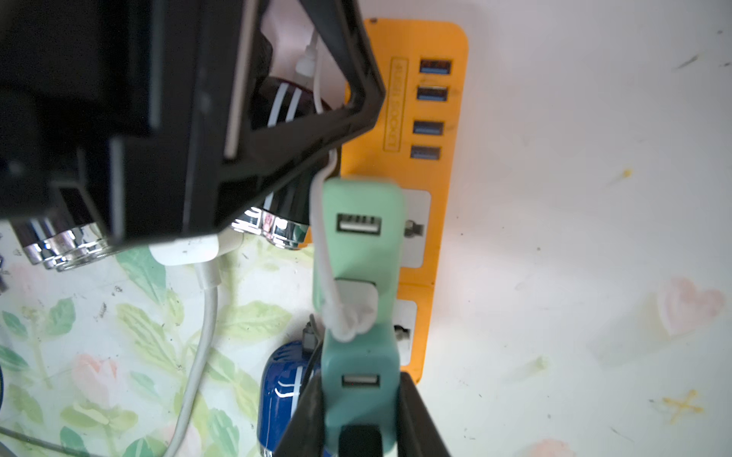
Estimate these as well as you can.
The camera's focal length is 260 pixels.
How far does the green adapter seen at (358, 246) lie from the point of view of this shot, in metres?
0.081 metres
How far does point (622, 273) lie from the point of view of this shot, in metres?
0.151 metres
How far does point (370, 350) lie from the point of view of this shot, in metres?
0.076 metres
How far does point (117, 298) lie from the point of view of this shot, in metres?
0.178 metres
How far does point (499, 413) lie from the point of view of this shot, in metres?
0.179 metres
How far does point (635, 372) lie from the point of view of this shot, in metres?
0.165 metres
